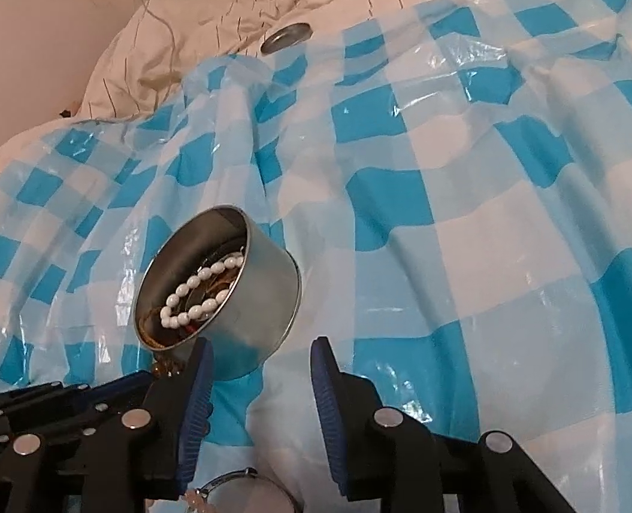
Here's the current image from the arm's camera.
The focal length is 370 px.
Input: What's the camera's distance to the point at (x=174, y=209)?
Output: Roughly 30.7 cm.
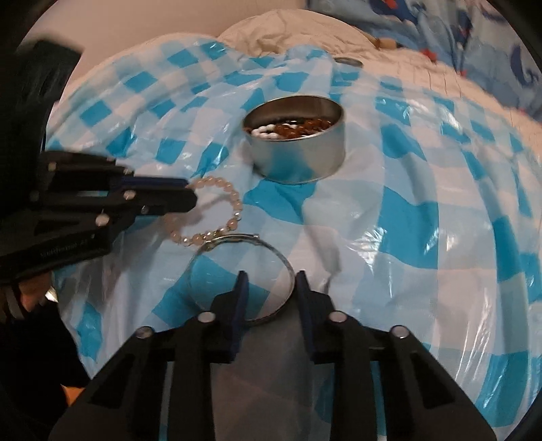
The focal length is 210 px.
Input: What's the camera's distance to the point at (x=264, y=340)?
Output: Roughly 9.7 cm.
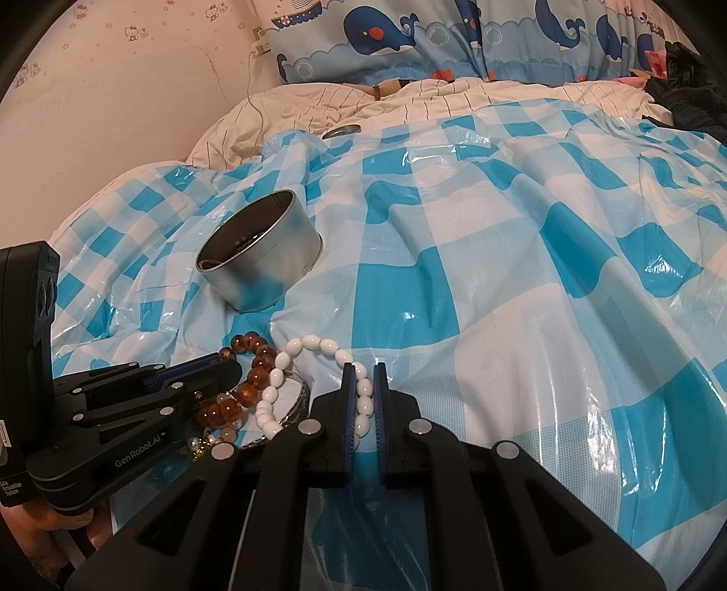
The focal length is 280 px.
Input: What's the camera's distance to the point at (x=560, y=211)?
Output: Roughly 11.8 cm.
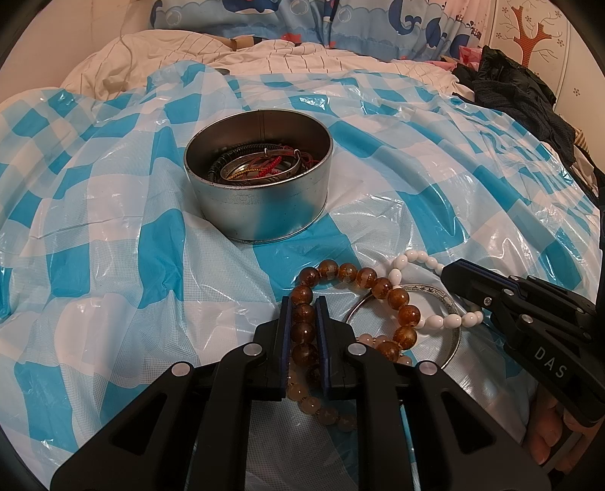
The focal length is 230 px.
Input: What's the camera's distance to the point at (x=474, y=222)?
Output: Roughly 15.7 cm.
